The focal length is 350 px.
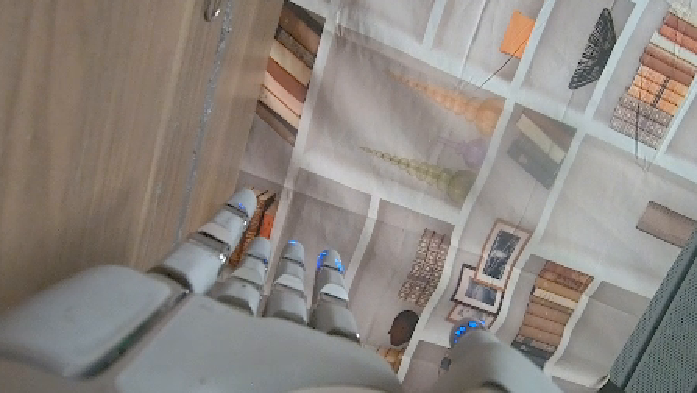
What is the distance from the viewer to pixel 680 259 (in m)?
1.239

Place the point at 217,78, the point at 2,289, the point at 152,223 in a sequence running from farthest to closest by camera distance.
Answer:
1. the point at 217,78
2. the point at 152,223
3. the point at 2,289

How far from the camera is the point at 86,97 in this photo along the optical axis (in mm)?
139

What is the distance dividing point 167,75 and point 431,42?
0.449 metres

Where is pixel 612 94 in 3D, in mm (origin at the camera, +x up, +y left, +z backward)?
(150, -428, -606)

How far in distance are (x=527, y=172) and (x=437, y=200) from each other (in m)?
0.157

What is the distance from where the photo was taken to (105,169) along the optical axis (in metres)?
0.165

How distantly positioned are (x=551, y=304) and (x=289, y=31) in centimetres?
64.5

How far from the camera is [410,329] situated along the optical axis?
2.107 ft

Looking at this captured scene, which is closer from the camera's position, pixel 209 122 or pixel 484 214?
pixel 209 122

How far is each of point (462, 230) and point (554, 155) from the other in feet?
0.617

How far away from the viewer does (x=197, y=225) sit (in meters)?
0.370

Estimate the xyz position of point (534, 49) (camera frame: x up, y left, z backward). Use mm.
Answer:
(208, -288, -581)

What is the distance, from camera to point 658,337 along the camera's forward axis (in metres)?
1.247

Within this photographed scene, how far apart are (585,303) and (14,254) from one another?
817 millimetres

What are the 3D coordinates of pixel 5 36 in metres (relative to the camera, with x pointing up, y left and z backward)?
(0.041, 0.096, -0.099)

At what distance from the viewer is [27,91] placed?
0.110m

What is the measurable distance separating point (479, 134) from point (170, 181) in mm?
488

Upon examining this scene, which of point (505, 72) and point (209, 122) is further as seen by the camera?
point (505, 72)

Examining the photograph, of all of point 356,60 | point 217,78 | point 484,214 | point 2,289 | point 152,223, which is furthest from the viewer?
point 484,214

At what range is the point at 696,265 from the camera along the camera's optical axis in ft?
3.950

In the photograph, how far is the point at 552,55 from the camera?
1.920 feet

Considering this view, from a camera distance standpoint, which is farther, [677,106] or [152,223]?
[677,106]
